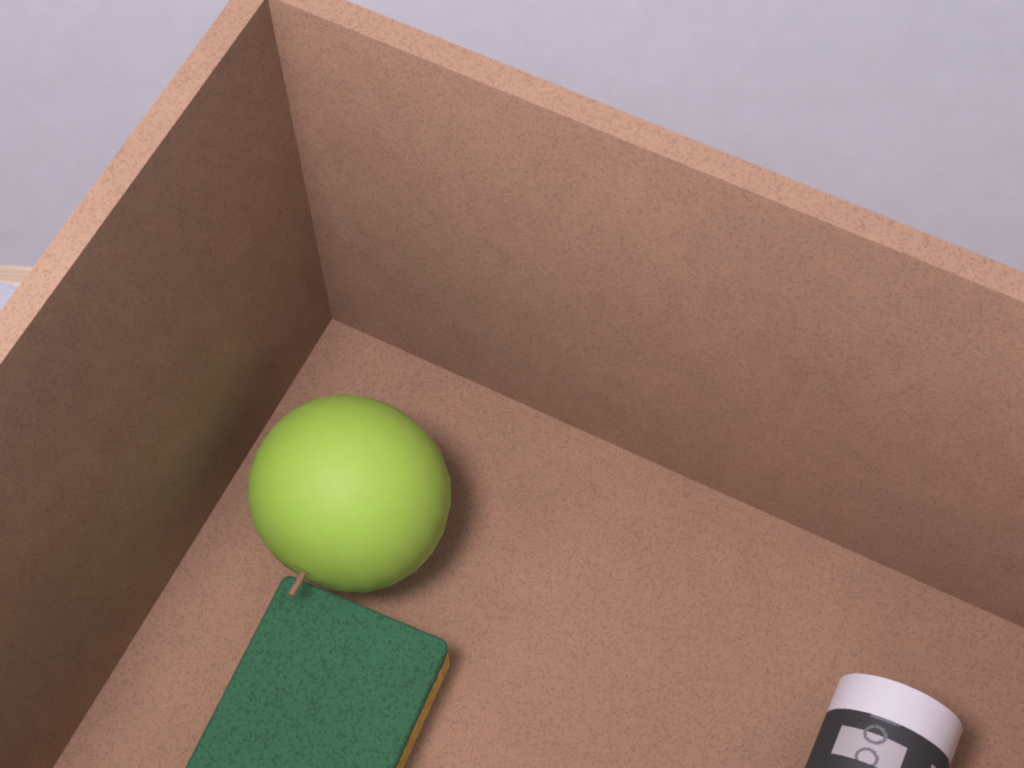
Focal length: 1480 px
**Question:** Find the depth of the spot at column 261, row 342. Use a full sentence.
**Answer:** Measured from the camera, the spot at column 261, row 342 is 0.603 m away.

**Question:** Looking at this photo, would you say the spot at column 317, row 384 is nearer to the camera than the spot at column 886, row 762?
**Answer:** no

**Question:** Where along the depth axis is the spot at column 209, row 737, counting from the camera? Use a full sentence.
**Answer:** Measured from the camera, the spot at column 209, row 737 is 0.563 m away.

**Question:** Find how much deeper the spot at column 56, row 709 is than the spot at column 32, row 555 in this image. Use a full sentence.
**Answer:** How much farther the spot at column 56, row 709 is than the spot at column 32, row 555 from the camera: 0.074 m.

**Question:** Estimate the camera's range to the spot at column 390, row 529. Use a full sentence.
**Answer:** Relative to the camera, the spot at column 390, row 529 sits at a depth of 0.558 m.

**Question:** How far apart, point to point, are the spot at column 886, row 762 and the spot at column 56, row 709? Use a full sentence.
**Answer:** The vector from the spot at column 886, row 762 to the spot at column 56, row 709 has a length of 0.310 m.

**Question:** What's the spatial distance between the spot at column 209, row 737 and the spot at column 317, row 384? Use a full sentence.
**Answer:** Measured point to point, the spot at column 209, row 737 and the spot at column 317, row 384 are 0.167 m apart.

